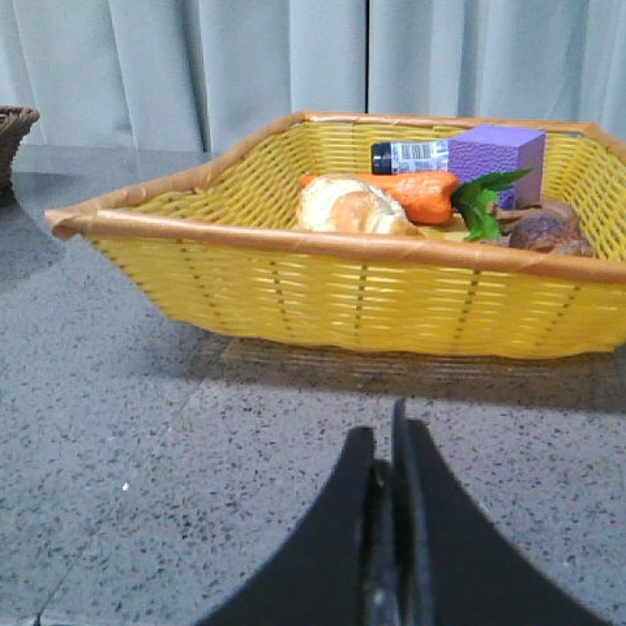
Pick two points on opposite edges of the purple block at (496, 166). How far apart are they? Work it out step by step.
Physical size ~ 7.8 cm
Edges: (448, 162), (542, 170)
Apparent size = sqrt((542 - 448)**2 + (170 - 162)**2) = 94 px
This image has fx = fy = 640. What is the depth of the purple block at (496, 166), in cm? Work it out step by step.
Distance from the camera = focal length * physical size / apparent size = 640 * 7.8 / 94 = 53.1 cm
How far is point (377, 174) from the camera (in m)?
0.558
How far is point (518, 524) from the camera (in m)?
0.227
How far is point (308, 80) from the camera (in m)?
0.726
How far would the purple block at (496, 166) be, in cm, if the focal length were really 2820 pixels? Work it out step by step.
Distance from the camera = focal length * physical size / apparent size = 2820 * 7.8 / 94 = 234.0 cm
